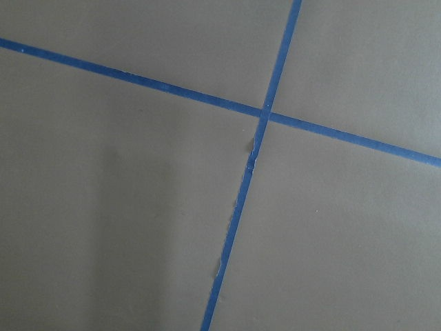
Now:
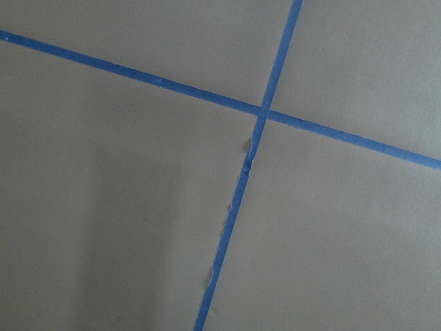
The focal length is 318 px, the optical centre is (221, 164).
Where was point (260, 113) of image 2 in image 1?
[262, 115]
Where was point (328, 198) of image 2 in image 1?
[326, 193]
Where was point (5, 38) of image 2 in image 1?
[21, 50]
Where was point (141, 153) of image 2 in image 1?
[152, 155]
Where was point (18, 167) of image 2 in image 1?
[38, 170]
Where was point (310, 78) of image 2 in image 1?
[308, 81]
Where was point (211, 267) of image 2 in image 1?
[219, 259]
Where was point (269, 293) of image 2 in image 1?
[273, 281]
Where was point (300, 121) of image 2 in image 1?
[299, 121]
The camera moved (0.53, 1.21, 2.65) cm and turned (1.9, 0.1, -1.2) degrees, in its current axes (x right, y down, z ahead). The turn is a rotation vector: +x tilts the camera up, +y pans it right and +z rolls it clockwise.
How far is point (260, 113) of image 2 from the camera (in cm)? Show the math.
Match in image 1: (262, 115)
Lens distortion: small
Corrected for the turn = (262, 115) rotated by (-1.9, -0.1, 1.2) degrees = (262, 127)
Disparity in y = 127 - 113 = 14 px
Pixels from centre = 127 - 164 = -37 px
Depth = (focal length * move down - pixels from centre * move ahead) / disparity = (318 * 1.21 - (-37) * 2.65) / 14 = (384.78 - (-98.05)) / 14 = 482.83 / 14 = 34.5 cm
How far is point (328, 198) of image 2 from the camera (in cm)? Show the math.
Match in image 1: (326, 193)
Lens distortion: small
Corrected for the turn = (326, 193) rotated by (-1.9, -0.1, 1.2) degrees = (325, 206)
Disparity in y = 206 - 198 = 8 px, too small to triangulate
Depth: about 35.6 cm
